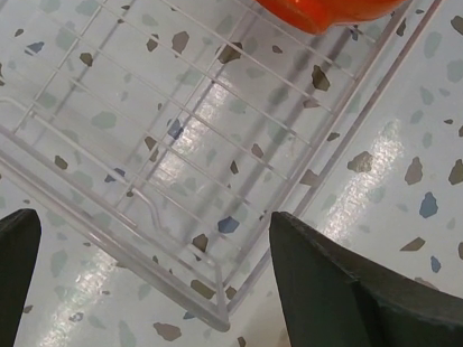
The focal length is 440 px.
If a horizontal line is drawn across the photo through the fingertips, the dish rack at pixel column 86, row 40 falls above it.
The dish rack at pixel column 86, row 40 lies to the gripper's left.
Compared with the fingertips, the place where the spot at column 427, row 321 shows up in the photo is lower.
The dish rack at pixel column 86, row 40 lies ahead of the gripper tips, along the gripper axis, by 20.6 cm.
